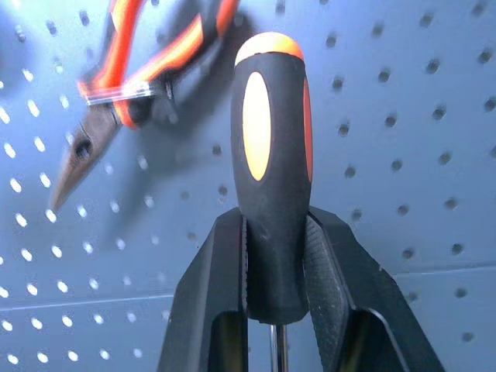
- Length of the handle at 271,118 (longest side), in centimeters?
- 8.0 cm
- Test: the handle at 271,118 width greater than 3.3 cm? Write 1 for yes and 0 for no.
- 0
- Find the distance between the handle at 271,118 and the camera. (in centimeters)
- 8.0 cm
